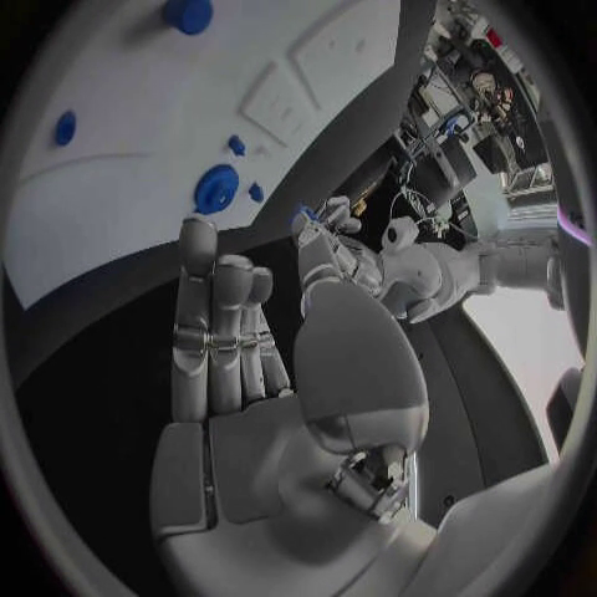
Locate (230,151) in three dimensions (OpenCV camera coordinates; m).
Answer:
(-0.070, -0.133, 0.154)

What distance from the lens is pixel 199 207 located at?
0.174 meters

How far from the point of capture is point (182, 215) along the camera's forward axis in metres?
0.176

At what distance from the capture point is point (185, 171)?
131mm

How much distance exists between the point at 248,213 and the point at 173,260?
6.12 inches

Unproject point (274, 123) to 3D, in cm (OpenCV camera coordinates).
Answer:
(-2.2, -16.3, 15.4)

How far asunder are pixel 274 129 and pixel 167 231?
167 millimetres

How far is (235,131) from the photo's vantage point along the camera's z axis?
0.446 feet

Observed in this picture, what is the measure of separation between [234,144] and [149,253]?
16.4 centimetres

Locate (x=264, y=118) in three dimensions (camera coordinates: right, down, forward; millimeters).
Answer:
(-31, -154, 139)

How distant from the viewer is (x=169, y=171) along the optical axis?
0.379 ft

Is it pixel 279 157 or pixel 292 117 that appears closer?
pixel 292 117

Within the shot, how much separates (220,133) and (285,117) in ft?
0.264

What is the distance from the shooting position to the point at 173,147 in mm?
100

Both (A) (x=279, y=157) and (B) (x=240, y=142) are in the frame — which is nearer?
(B) (x=240, y=142)

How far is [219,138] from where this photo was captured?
13.0cm

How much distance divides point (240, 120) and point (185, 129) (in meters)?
0.057

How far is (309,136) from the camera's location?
22.1 cm

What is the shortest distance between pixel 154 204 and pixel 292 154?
0.216 meters

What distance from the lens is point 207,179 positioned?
0.502 feet
